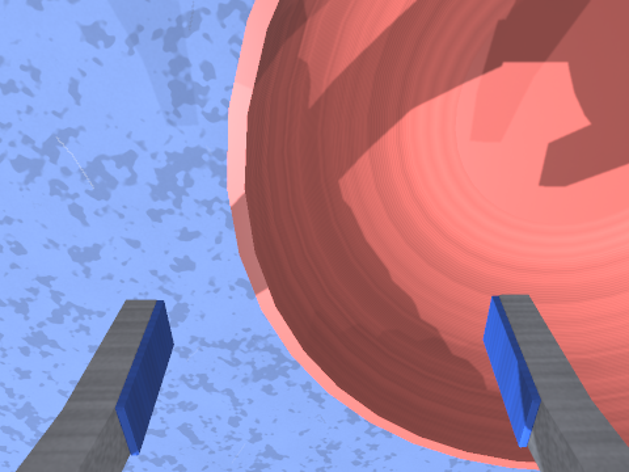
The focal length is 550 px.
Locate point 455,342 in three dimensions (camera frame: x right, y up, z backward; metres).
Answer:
(0.039, -0.029, -0.149)

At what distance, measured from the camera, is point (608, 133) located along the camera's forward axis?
134mm

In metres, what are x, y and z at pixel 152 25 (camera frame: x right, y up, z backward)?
(-0.037, 0.048, -0.127)

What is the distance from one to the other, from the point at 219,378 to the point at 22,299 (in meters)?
0.07

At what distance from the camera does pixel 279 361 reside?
18.7cm

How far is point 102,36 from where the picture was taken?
129 mm

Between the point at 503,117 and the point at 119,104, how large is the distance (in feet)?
0.31

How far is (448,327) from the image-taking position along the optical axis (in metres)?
0.15

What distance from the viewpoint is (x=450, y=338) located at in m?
0.15

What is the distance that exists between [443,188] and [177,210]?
0.07 metres

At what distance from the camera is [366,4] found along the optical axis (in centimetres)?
10.5

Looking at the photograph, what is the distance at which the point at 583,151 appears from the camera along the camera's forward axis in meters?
0.14

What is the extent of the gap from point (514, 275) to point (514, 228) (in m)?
0.01

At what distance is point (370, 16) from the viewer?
0.11 m

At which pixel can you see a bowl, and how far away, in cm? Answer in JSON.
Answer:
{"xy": [509, 193], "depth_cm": 14.4}
